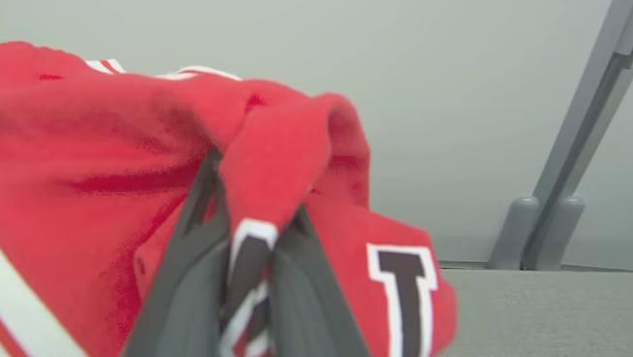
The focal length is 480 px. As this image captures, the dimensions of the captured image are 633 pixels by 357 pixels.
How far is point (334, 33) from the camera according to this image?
60.8 cm

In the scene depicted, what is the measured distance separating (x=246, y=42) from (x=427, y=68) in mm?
242

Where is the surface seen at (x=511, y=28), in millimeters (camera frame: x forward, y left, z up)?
(611, -241, 186)

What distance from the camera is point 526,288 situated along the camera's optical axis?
52.5 cm

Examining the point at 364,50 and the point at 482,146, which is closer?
the point at 364,50

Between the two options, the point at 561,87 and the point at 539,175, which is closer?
the point at 561,87

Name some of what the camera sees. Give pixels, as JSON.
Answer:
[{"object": "garment", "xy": [72, 181]}]

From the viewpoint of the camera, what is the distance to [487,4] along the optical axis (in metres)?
0.588

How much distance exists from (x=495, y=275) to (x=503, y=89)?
0.267 m

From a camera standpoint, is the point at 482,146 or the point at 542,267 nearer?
the point at 482,146

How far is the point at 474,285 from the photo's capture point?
524 millimetres

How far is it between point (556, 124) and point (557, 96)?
0.049m

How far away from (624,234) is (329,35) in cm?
62.0

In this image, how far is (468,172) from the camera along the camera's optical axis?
76.8 cm

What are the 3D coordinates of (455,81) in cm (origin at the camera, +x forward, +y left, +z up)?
(65.9, -18.4, 13.1)

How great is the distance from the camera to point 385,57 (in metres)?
0.633

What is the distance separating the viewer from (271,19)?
592mm

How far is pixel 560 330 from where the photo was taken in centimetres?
48.2
